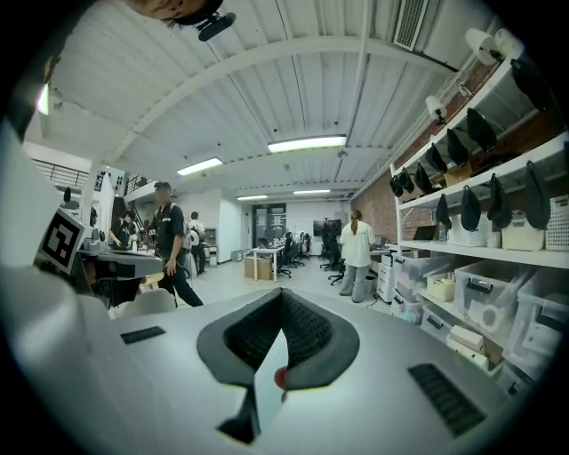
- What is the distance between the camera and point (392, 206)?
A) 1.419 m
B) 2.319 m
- B) 2.319 m
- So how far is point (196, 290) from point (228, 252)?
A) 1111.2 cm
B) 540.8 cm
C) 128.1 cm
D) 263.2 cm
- D) 263.2 cm
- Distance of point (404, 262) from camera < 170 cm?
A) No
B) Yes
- B) Yes
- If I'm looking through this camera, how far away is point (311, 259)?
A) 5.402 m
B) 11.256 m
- A) 5.402 m
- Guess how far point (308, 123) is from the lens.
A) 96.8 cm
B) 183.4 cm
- B) 183.4 cm
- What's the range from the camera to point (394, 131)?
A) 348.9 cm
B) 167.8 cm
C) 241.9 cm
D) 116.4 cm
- B) 167.8 cm
